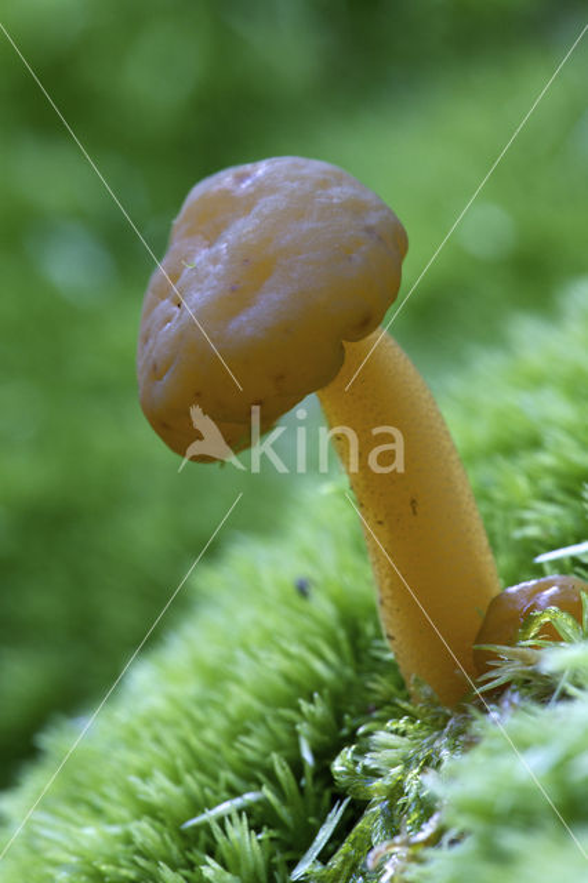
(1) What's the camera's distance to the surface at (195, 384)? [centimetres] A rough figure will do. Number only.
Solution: 8
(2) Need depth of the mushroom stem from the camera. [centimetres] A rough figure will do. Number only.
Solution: 9
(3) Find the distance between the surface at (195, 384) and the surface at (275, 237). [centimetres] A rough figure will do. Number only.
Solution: 1
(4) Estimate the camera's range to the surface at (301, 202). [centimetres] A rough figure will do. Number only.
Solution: 8
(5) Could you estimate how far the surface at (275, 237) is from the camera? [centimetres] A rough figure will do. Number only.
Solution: 8
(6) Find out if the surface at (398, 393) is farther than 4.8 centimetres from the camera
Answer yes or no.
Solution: Yes
